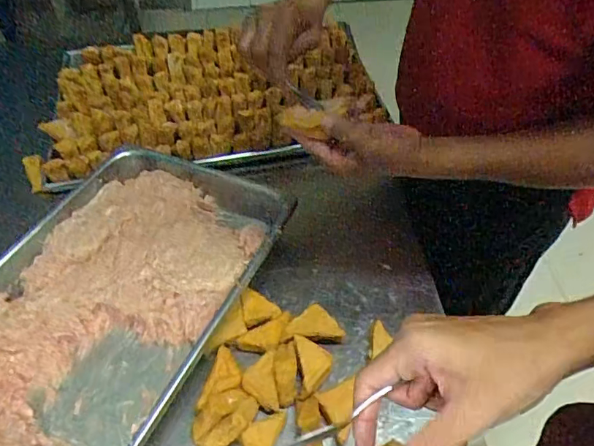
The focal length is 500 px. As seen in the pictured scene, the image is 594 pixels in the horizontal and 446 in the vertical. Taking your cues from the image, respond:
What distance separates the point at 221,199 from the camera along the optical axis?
83.1 cm

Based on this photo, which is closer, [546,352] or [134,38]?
[546,352]

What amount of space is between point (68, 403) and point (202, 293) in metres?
0.208

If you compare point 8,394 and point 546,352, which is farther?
point 8,394

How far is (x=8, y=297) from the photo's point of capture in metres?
0.682

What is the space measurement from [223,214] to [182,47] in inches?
20.14

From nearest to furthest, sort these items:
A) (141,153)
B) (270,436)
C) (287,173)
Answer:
1. (270,436)
2. (141,153)
3. (287,173)

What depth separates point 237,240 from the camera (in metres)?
0.718

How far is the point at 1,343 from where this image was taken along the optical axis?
2.085ft

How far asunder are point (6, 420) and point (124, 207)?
13.13 inches

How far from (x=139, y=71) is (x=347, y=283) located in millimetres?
695

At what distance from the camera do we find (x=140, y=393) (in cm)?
60.5

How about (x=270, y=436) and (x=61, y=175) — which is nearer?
(x=270, y=436)

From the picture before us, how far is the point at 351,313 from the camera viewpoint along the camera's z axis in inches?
27.53

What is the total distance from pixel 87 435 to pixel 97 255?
0.820ft

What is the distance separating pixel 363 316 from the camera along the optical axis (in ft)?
2.285

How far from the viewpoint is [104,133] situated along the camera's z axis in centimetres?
93.4

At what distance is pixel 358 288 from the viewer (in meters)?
0.725

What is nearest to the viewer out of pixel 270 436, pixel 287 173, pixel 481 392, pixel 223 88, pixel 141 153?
pixel 481 392

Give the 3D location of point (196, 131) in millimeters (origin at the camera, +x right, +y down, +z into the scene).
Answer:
(-189, -170, 930)

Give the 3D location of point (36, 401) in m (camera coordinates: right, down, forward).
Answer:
(-0.321, 0.219, 0.610)

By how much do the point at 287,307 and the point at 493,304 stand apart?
0.422m

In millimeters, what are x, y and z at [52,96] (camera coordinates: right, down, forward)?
(-476, -245, 965)
